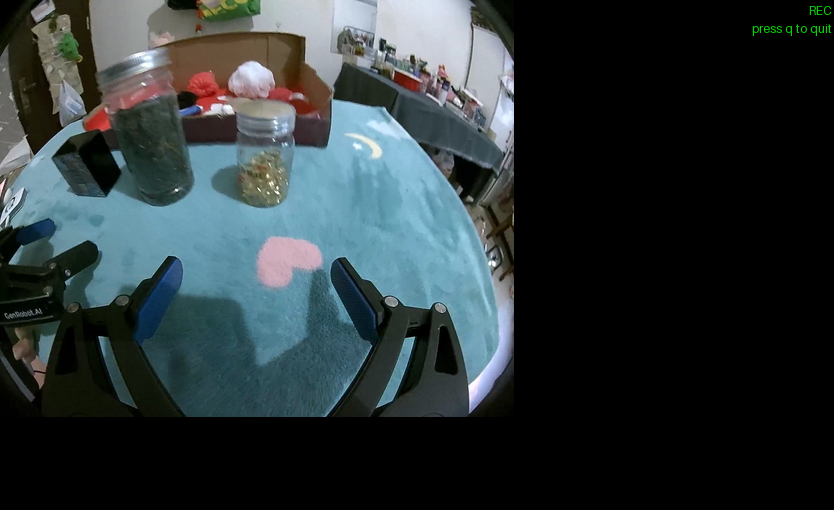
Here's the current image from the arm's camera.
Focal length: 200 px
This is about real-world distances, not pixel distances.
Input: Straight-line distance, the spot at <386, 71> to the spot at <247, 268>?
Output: 48.4 inches
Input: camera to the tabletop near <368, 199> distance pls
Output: 6.7 inches
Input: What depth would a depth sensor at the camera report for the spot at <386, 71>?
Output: 28.7 inches
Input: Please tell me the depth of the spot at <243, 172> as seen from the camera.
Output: 5.9 inches
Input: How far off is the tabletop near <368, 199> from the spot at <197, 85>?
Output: 13.9 inches
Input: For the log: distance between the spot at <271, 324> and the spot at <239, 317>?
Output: 0.8 inches
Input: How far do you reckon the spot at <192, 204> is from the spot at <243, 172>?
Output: 2.1 inches
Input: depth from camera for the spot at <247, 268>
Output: 5.0 inches
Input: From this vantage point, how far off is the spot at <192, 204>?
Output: 6.5 inches
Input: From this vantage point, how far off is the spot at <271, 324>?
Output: 4.0 inches
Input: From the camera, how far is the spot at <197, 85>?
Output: 12.7 inches
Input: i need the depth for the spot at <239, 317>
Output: 4.1 inches
